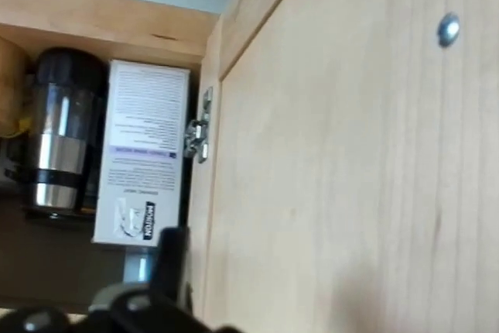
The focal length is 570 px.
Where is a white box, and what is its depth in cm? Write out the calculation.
Position in the image: (138, 201)
Edge pixels: (133, 245), (152, 65)
Apparent size = sqrt((152 - 133)**2 + (245 - 65)**2) = 181 px
Physical size ~ 16.2 cm
Distance = focal length * physical size / apparent size = 570 * 16.2 / 181 = 51.0 cm
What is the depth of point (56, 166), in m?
0.481
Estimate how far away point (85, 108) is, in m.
0.497
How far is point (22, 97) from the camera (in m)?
0.510
